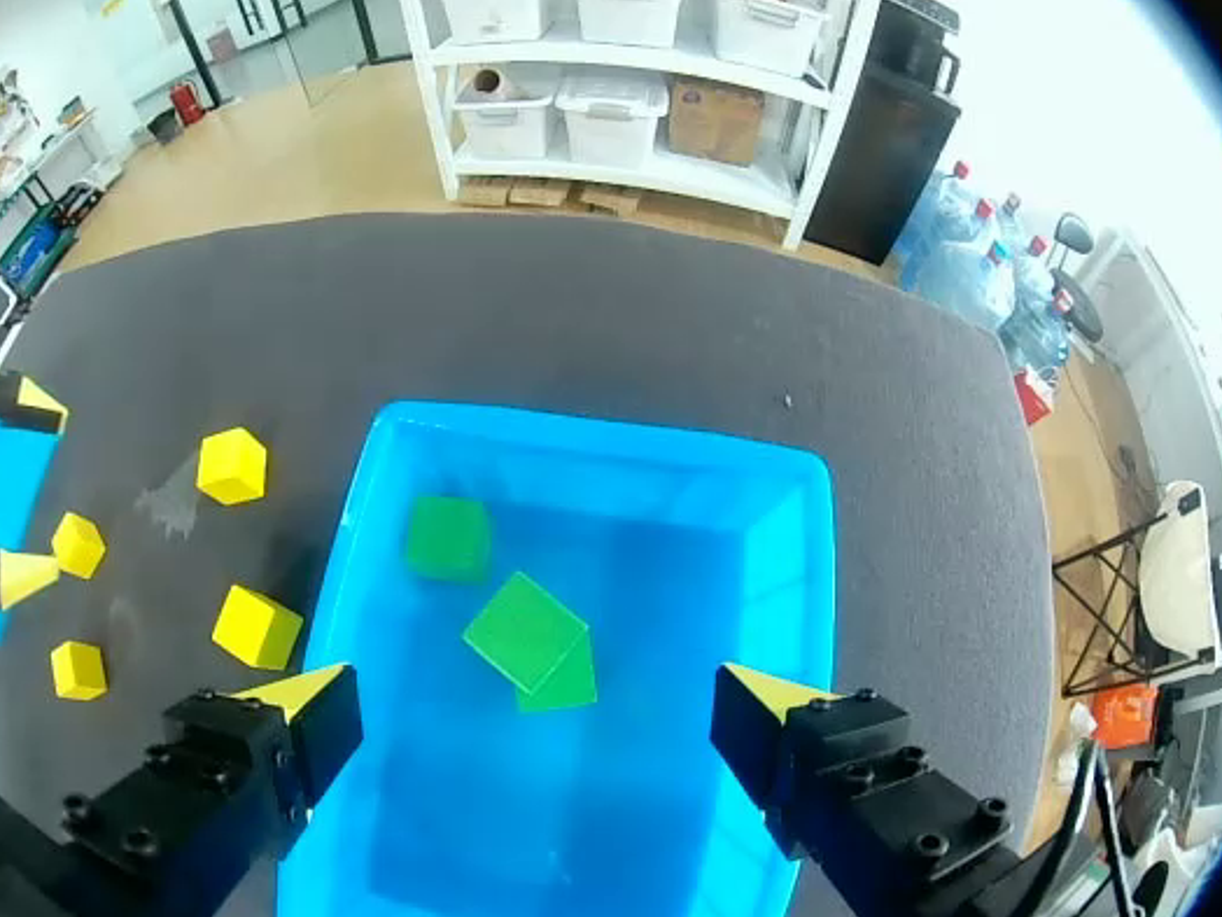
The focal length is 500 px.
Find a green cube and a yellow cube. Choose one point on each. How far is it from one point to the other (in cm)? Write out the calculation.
Green cube: pixel (448, 549), depth ≈ 20.5 cm
Yellow cube: pixel (229, 467), depth ≈ 22.0 cm
Difference in the image plane ≈ 13.3 cm
Depth difference = 22.0 - 20.5 = 1.5 cm
Straight-line distance = sqrt(difference in the image plane^2 + depth difference^2) = sqrt(13.3^2 + 1.5^2) = 13.4 cm
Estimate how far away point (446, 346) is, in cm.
27.3
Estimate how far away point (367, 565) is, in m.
0.170
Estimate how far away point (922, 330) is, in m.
0.265
